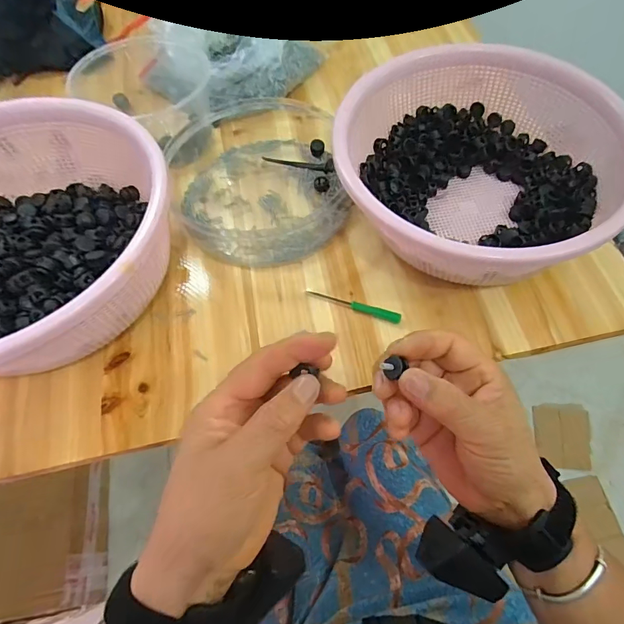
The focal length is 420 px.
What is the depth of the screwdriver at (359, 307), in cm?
41.8
